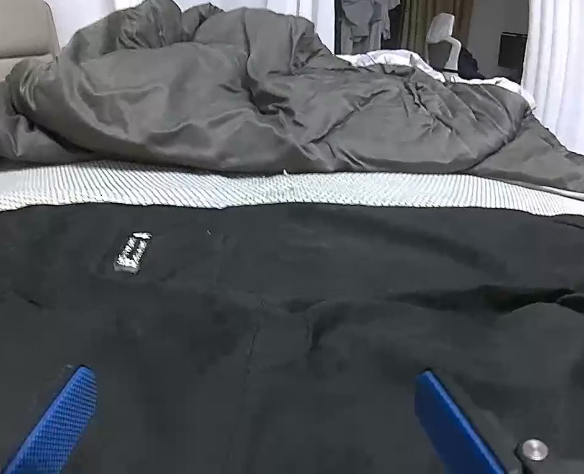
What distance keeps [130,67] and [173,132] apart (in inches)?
7.02

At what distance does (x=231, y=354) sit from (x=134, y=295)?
0.102 m

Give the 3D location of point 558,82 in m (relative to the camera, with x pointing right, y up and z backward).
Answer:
(1.631, 0.954, -1.766)

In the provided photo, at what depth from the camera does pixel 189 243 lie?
0.362 metres

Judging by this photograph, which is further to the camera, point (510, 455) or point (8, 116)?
point (8, 116)

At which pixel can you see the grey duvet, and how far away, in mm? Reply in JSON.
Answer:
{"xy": [265, 104], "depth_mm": 600}

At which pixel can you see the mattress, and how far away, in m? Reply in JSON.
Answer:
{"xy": [166, 178], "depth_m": 0.547}

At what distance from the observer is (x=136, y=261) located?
0.332 m

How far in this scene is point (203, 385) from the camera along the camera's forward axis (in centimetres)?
21.3

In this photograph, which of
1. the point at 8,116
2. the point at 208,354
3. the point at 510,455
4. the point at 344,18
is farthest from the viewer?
the point at 344,18

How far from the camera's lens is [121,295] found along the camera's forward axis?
28.3 cm

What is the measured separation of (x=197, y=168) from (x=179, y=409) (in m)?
0.441

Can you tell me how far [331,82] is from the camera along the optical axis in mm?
673

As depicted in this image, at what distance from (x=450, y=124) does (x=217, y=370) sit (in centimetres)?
64.4

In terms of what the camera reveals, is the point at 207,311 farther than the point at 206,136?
No

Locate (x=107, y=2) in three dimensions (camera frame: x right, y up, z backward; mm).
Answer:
(-862, 1177, -1457)

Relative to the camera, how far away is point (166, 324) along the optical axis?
10.15 inches

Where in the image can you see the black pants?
(265,339)

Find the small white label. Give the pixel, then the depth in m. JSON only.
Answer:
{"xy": [133, 253], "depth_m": 0.342}

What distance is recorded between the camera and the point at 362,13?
10.625ft

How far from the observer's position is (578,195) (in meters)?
0.586
